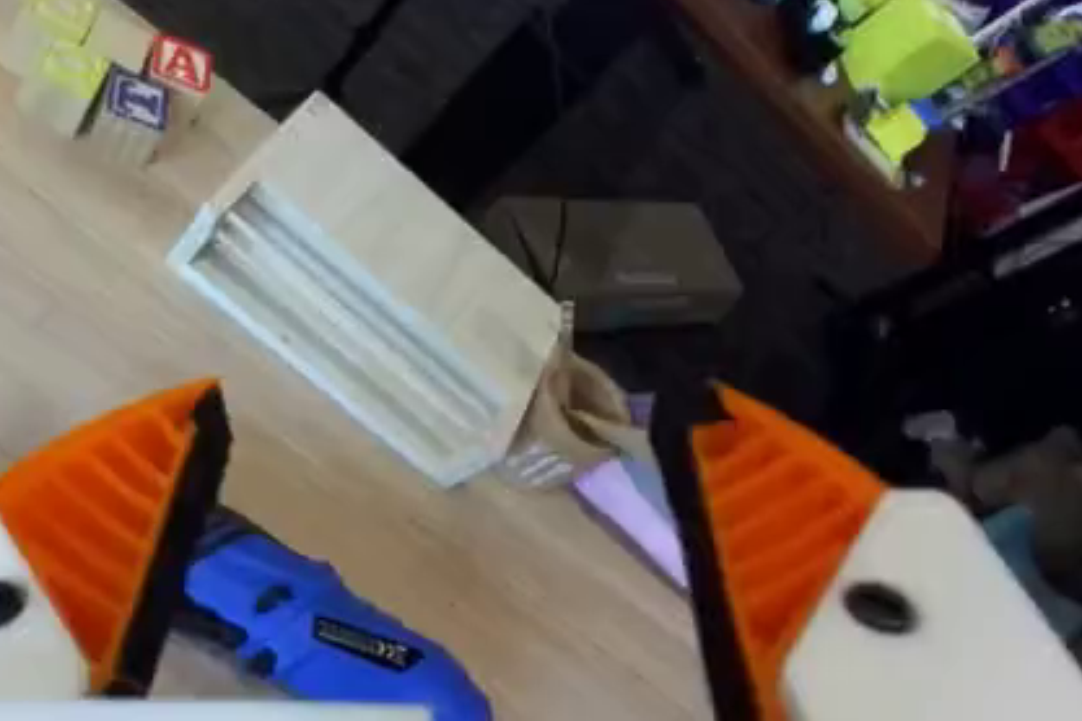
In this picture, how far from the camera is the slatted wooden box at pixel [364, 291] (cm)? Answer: 47.2
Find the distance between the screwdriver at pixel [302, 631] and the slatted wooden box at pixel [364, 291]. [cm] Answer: 17.2
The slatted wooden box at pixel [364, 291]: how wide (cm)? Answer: 12.5
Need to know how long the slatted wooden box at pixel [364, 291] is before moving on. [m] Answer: 0.188
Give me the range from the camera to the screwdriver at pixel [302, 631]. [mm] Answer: 372
